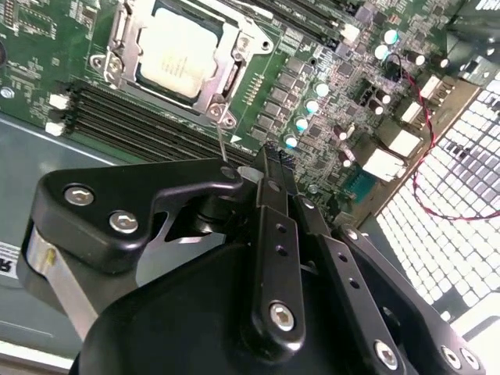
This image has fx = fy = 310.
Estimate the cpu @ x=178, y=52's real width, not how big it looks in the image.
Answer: around 4.8 cm
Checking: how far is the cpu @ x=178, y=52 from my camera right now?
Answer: around 18.9 cm
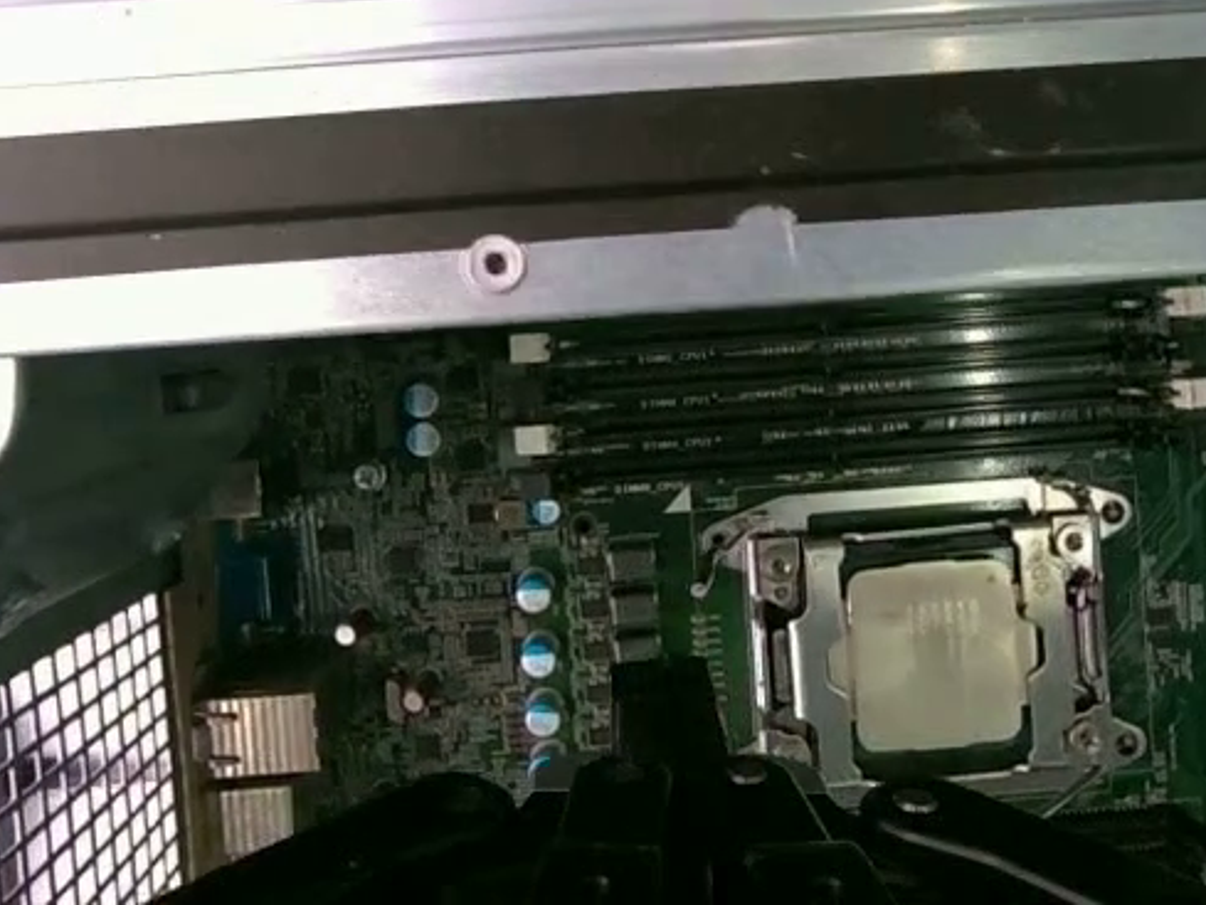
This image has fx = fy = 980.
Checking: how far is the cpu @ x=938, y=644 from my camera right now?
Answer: around 22.4 cm
